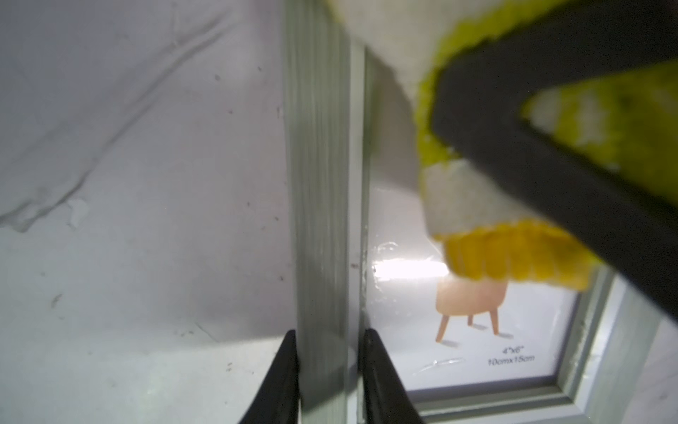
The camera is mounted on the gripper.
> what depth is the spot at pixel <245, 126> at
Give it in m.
0.076 meters.
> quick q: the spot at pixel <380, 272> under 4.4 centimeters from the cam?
No.
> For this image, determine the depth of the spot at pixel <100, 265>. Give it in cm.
8.3 centimeters.
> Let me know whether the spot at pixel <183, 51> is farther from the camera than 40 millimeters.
Yes.
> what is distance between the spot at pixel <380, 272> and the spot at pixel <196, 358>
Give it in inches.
3.3 inches.
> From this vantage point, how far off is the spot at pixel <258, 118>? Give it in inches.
3.0 inches.
